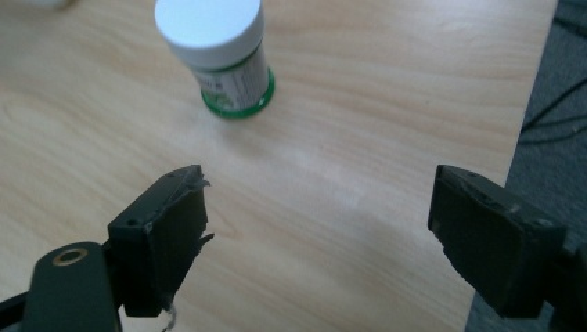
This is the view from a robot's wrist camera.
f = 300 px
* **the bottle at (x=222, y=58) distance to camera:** 0.11 meters.
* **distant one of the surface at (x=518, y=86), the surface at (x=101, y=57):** The surface at (x=101, y=57).
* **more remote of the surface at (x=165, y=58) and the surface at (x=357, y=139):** The surface at (x=165, y=58).
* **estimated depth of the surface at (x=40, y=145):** 0.16 meters.
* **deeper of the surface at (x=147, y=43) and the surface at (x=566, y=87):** The surface at (x=566, y=87).
